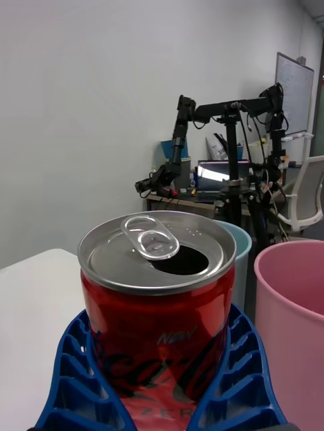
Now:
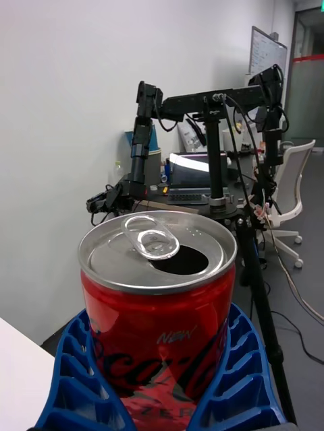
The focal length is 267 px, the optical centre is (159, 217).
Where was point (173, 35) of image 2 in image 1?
[205, 61]
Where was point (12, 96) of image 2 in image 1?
[76, 110]
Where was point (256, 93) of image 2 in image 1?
[264, 102]
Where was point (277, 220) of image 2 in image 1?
[297, 225]
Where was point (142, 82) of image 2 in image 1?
[181, 95]
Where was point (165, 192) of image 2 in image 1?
[193, 194]
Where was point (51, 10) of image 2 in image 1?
[109, 45]
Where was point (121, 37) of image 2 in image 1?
[161, 64]
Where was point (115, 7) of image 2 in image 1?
[157, 41]
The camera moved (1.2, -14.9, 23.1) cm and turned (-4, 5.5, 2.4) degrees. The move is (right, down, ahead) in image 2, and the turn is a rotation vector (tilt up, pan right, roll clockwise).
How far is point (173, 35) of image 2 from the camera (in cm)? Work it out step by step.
Match in image 1: (205, 61)
Lens distortion: too large to triangulate
Estimated depth ≈ 198.7 cm
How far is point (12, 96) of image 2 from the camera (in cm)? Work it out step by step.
Match in image 1: (76, 110)
Lens distortion: small
With the camera's turn undone = (76, 110) rotated by (4, -5.5, -2.4) degrees = (39, 88)
Disparity in x = 39 - 12 = 27 px
Pixels from centre = 39 - 159 = -120 px
Depth = (focal length * move right - pixels from centre * move ahead) / disparity = (267 * 1.2 - (-120) * 23.1) / 27 = (320.4 - (-2772)) / 27 = 3092.4 / 27 = 114.5 cm
